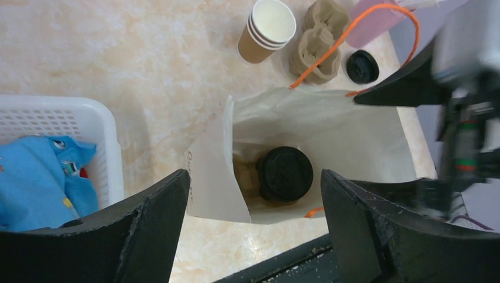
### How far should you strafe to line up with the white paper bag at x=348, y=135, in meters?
Right: 0.135 meters

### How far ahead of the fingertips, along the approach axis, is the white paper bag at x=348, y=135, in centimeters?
~16.2 centimeters

